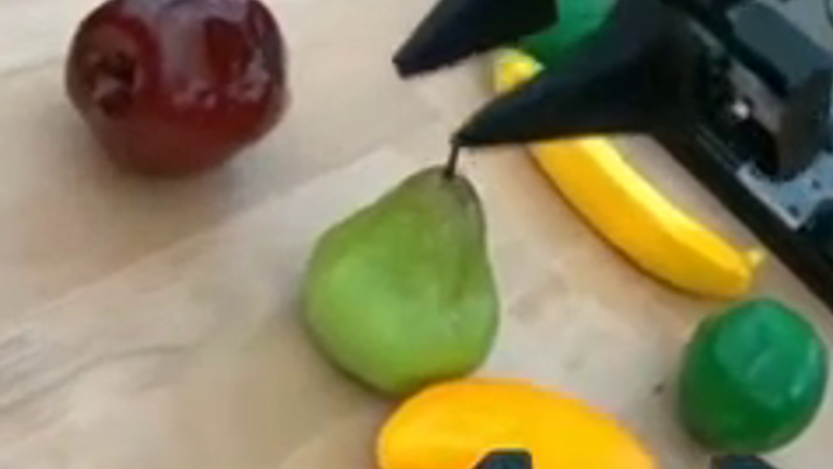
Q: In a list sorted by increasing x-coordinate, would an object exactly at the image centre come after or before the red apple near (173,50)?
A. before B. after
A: B. after
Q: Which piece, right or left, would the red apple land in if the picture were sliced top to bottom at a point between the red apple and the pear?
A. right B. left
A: B. left
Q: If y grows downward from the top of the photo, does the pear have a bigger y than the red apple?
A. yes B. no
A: A. yes
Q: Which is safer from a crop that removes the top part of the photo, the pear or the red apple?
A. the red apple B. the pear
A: B. the pear
